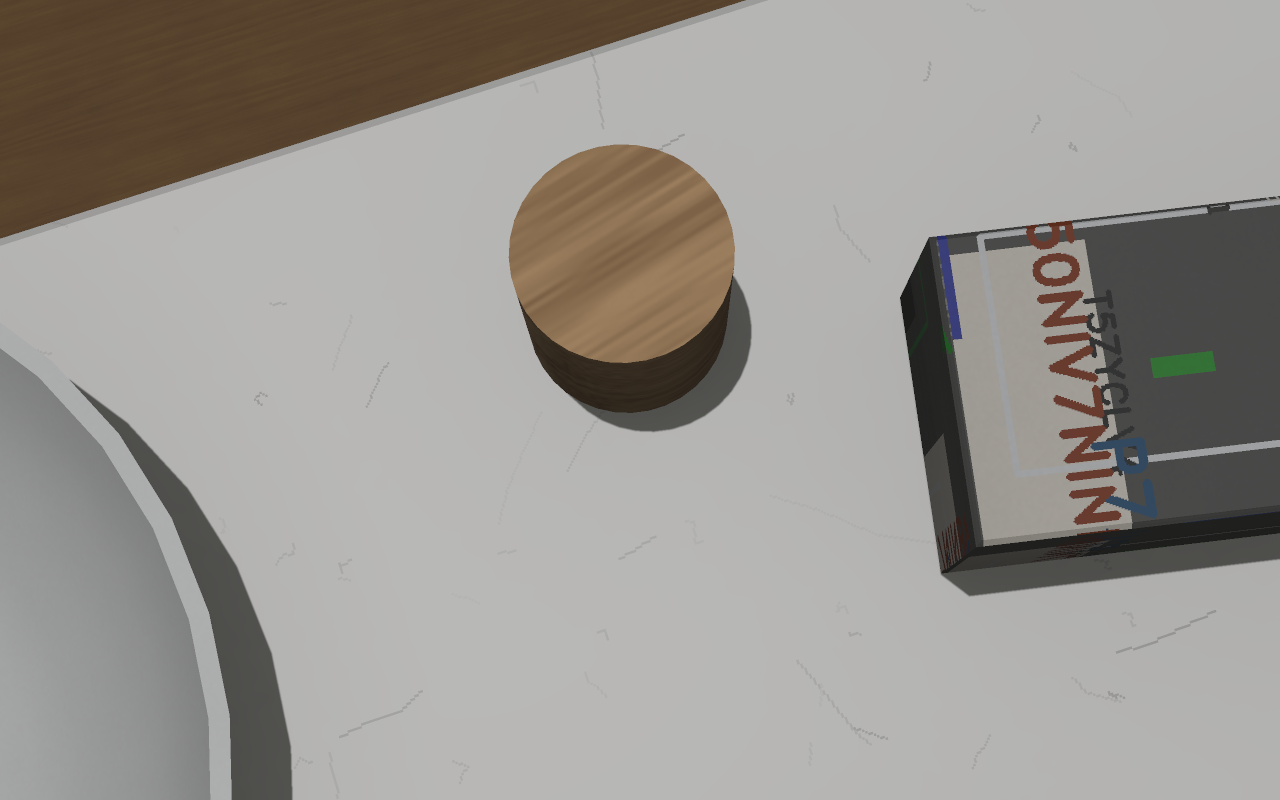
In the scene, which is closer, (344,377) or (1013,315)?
(1013,315)

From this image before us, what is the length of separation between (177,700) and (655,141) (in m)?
0.120

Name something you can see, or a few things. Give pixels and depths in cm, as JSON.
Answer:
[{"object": "cylinder", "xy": [623, 276], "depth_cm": 27.6}]

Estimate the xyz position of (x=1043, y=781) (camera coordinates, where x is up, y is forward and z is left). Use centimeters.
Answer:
(-6.0, 29.9, -6.3)

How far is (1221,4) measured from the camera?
1.060 ft

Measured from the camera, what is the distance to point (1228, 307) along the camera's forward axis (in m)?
0.275

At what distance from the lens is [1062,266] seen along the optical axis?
276 mm

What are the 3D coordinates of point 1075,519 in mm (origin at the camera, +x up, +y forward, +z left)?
(-17, 269, -61)

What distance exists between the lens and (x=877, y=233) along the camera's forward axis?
0.316 m

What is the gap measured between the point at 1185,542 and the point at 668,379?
86 millimetres

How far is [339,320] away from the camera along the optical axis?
1.033ft

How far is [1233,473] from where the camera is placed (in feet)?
0.885

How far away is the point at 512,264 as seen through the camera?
276 mm

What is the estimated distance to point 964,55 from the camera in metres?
0.322

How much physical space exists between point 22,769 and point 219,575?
42 millimetres

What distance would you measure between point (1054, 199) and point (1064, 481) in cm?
6.5

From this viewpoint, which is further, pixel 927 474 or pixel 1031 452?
pixel 927 474

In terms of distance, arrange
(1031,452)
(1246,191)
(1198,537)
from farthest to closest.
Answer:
(1246,191), (1198,537), (1031,452)
